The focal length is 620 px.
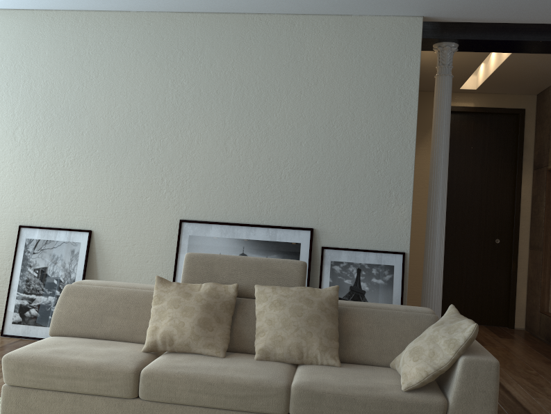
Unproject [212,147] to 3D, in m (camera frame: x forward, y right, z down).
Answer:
(5.44, -0.56, -0.53)

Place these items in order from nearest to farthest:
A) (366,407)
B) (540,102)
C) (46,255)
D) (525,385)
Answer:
(366,407)
(525,385)
(46,255)
(540,102)

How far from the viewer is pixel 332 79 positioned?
17.5ft

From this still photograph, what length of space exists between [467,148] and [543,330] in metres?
2.44

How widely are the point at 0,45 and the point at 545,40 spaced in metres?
4.94

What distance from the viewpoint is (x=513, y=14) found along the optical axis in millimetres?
5112

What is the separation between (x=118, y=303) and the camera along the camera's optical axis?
3.83 m

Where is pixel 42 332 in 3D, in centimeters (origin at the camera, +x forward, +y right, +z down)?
(538, -206, 111)

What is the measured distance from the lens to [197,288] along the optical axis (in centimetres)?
377

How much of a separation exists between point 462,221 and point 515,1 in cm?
379

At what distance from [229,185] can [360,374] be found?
250 centimetres

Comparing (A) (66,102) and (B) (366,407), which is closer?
(B) (366,407)

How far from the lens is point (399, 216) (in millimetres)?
5240

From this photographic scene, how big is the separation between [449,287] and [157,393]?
18.8ft

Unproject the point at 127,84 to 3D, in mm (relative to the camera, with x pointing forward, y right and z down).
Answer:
(5542, -1343, -1110)

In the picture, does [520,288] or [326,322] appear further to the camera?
[520,288]

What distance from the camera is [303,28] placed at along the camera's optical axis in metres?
5.38

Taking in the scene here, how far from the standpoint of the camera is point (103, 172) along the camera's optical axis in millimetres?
5543

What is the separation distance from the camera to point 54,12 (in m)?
5.64

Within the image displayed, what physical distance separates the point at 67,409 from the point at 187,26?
352 cm

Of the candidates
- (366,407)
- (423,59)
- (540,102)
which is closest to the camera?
(366,407)

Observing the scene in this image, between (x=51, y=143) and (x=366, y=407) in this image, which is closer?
(x=366, y=407)

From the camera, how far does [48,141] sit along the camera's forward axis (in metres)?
5.61
